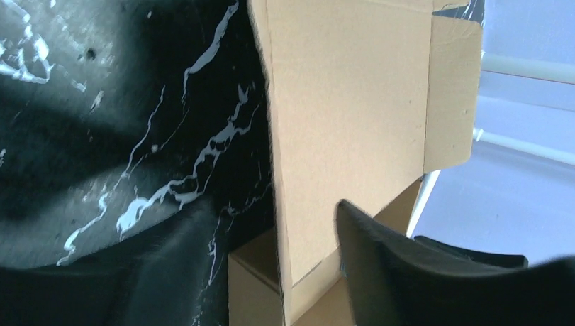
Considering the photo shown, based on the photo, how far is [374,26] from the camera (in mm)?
246

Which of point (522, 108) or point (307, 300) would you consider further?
point (522, 108)

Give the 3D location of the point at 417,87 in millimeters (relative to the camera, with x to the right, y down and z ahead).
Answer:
(136, -80, 327)

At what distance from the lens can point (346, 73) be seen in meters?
0.227

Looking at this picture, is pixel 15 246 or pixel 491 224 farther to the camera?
pixel 491 224

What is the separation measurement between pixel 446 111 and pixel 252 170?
25.2 cm

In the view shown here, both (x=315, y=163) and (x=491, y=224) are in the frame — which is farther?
(x=491, y=224)

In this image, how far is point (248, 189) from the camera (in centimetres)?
23.0

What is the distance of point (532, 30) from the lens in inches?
23.08

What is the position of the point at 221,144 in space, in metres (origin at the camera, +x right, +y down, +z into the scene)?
(-0.042, -0.012, 0.194)

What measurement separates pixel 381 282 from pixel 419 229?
2.654ft

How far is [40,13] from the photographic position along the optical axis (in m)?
0.107

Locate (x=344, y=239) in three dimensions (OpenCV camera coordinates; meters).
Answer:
(0.024, 0.032, 0.130)

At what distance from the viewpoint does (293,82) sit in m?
0.186

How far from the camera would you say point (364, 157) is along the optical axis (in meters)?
0.264

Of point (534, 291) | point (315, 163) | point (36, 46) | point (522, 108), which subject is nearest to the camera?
point (534, 291)

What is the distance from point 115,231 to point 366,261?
0.426ft

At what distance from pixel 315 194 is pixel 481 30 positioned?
27.5 centimetres

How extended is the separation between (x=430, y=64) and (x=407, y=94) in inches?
2.37

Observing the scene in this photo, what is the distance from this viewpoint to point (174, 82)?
0.155 m

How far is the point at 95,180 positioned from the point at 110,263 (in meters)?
0.088

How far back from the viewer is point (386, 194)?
30.8cm

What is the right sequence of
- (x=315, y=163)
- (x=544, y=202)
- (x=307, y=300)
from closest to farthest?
1. (x=315, y=163)
2. (x=307, y=300)
3. (x=544, y=202)
